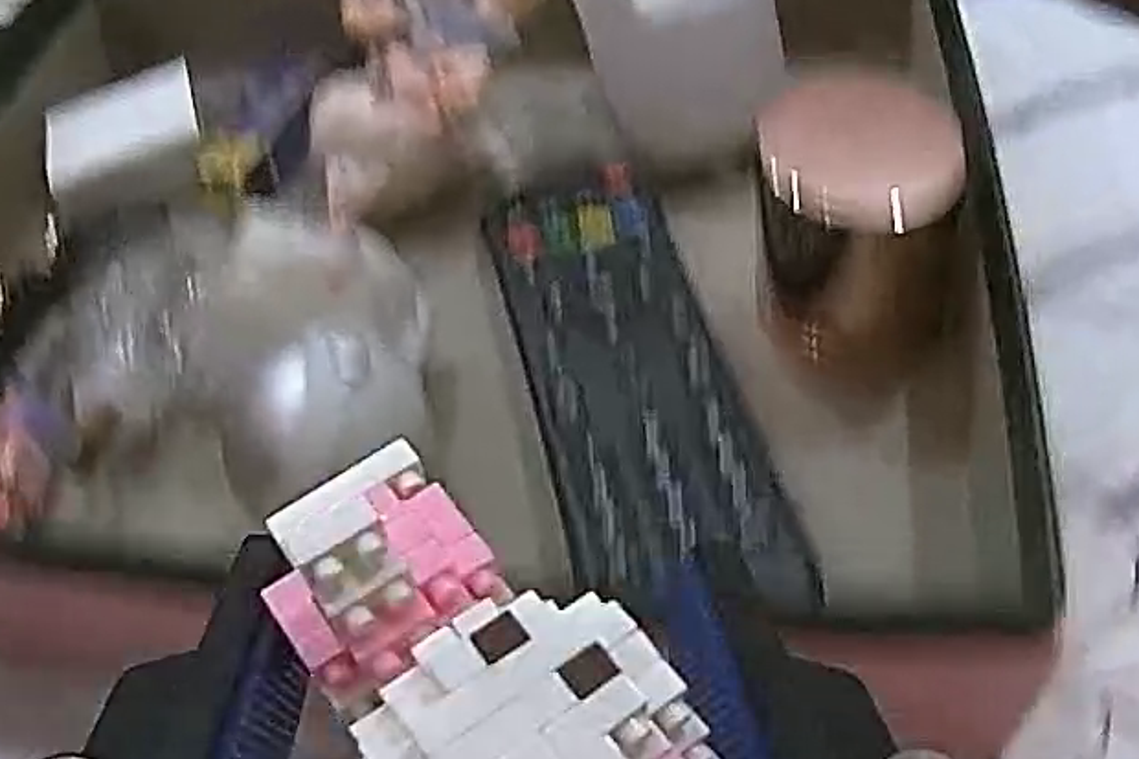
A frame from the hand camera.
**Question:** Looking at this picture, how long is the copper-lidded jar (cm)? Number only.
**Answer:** 6.9

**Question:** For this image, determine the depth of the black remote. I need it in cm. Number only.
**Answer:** 22.6

